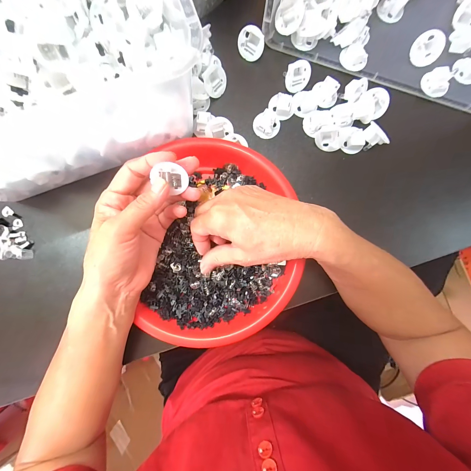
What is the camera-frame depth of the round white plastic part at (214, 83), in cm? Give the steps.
Opposite edges: (214, 64), (214, 98)
Real span across the view ≈ 4.2 cm
Span in pixels = 98 - 64 = 34 px
Focal length ≈ 230 px
Depth = focal length * real span / span in pixels = 230 * 4.2 / 34 = 28.4 cm
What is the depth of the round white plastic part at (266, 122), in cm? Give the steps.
Opposite edges: (266, 108), (266, 139)
Real span across the view ≈ 3.8 cm
Span in pixels = 139 - 108 = 31 px
Depth = focal length * real span / span in pixels = 230 * 3.8 / 31 = 28.2 cm
